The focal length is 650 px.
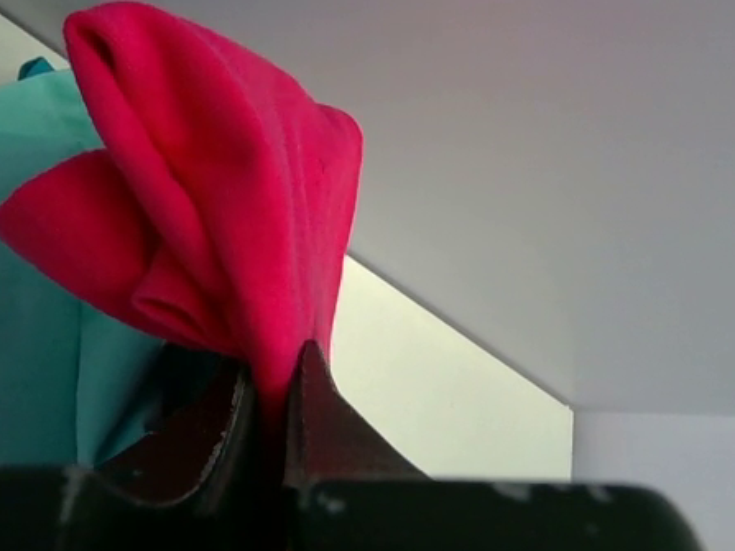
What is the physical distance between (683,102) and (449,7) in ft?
0.447

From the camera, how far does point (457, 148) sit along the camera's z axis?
1.393ft

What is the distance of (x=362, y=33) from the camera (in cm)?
33.2

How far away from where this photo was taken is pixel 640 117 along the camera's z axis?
36.6cm

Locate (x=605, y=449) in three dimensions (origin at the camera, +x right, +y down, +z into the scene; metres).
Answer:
(0.406, 0.298, 1.140)

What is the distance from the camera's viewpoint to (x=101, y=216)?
128mm

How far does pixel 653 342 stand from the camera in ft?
2.447

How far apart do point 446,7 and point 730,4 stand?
118 millimetres

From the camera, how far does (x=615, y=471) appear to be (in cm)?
112.0

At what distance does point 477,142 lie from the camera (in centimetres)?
41.2

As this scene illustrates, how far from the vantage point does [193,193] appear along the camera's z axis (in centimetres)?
11.9

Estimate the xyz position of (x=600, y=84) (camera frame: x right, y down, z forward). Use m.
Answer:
(0.119, -0.098, 0.344)

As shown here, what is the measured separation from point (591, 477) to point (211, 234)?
1153 mm

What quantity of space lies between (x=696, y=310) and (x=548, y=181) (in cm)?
28.1

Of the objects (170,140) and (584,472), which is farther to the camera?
(584,472)

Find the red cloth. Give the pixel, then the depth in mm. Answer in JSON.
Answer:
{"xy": [221, 208], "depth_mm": 117}

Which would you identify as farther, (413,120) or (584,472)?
(584,472)
